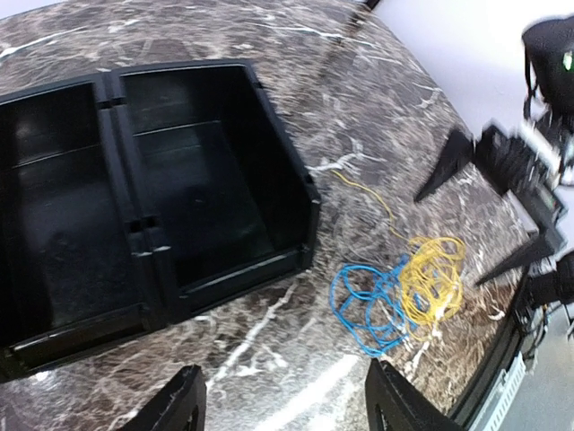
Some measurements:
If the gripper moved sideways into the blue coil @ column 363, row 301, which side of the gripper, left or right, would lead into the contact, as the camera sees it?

right

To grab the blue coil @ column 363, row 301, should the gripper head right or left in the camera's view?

right

